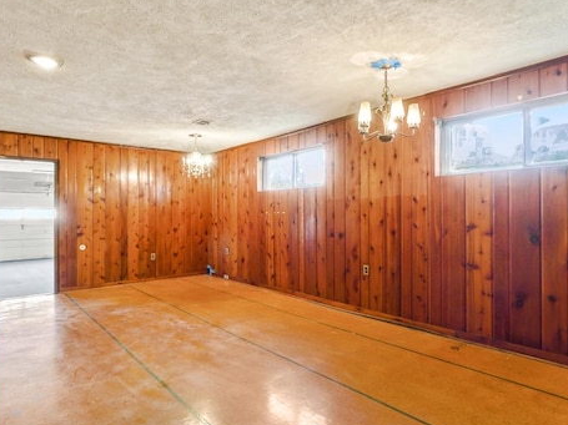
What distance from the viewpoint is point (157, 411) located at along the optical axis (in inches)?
89.8

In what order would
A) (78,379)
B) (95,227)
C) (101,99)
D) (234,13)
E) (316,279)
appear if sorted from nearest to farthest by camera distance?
(234,13) < (78,379) < (101,99) < (316,279) < (95,227)

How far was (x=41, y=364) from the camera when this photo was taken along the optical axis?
3018 mm

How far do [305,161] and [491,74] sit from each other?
279 centimetres

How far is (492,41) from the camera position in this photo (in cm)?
265

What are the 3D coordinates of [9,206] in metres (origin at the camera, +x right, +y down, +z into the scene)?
(-7.78, -0.18, 10.21)

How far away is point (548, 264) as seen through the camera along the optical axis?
9.95 ft

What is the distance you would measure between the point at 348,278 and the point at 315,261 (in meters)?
0.66

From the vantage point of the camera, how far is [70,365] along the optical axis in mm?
2988

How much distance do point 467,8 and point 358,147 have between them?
2438mm

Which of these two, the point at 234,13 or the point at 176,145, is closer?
the point at 234,13

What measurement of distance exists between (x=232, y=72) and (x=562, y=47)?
2.67m

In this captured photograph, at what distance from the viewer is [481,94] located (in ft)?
11.3

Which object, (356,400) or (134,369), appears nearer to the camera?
(356,400)

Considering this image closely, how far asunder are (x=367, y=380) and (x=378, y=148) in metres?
2.67

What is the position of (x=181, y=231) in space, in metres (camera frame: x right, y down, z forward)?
(-2.07, 0.38, 7.28)

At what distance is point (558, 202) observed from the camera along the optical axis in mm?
2970

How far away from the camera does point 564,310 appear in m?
2.94

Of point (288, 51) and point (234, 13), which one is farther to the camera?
point (288, 51)

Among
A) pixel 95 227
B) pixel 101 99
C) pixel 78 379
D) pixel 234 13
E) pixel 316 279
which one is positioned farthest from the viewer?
pixel 95 227

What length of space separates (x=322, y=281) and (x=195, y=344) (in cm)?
218

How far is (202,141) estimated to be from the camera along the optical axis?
6336 millimetres

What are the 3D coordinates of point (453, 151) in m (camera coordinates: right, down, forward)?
(1.80, -0.65, 3.76)
